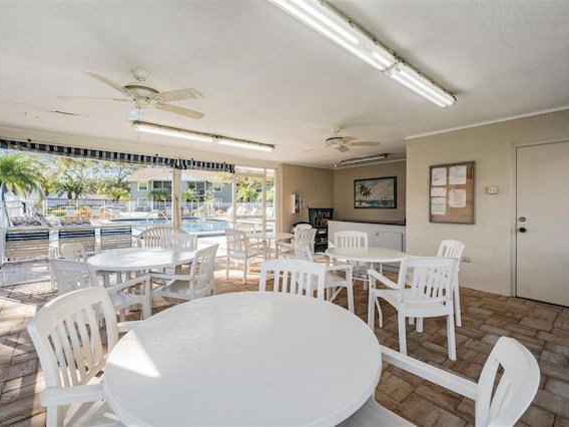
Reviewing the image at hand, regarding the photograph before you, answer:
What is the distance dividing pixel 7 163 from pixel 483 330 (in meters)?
7.56

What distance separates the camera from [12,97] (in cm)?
298

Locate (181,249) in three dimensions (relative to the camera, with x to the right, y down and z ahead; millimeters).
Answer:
(-1301, 451, 3469)

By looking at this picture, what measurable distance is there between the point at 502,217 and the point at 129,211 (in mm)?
6303

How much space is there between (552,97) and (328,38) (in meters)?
3.04

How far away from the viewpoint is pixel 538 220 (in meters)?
3.65

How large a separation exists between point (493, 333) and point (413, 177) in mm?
2700

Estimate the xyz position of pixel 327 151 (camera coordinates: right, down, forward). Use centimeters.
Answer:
(93, -135, 605)

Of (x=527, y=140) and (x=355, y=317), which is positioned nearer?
(x=355, y=317)

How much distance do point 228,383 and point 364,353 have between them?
19.5 inches

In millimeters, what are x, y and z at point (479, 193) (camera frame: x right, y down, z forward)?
(2852, -285, 4073)

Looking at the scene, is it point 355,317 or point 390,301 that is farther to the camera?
point 390,301

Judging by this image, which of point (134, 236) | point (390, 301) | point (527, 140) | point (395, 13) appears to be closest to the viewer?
point (395, 13)

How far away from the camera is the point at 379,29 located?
191 cm

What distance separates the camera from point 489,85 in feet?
9.16

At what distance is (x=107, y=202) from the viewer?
5242 mm

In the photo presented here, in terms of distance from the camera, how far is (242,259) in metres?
4.54

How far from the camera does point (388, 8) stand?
67.0 inches

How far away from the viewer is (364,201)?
7.77m

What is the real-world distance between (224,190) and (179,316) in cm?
544

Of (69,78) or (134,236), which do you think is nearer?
(69,78)

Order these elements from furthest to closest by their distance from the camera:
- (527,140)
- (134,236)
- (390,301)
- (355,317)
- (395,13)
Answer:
(134,236) → (527,140) → (390,301) → (395,13) → (355,317)

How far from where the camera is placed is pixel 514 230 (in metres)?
3.82
